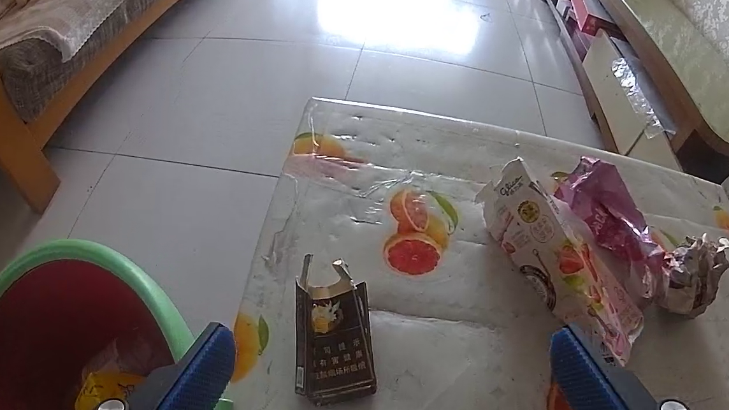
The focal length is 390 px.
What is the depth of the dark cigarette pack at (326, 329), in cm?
23.9
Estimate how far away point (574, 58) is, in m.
1.275
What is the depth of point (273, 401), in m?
0.213
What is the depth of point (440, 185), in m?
0.326
